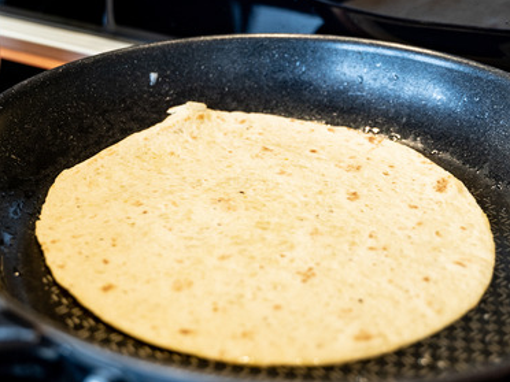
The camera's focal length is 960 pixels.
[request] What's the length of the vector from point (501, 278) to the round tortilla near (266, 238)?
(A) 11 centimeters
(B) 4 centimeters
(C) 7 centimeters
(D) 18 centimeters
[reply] A
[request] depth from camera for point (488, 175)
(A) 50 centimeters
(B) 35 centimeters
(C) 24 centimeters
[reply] A
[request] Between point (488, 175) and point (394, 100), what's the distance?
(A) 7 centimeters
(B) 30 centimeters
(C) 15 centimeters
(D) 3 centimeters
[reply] A
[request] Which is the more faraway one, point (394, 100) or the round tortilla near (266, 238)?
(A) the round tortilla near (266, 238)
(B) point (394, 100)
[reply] B
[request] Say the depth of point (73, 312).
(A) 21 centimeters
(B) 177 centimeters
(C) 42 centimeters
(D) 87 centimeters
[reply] C
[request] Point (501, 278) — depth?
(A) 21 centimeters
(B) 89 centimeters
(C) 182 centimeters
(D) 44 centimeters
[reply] D
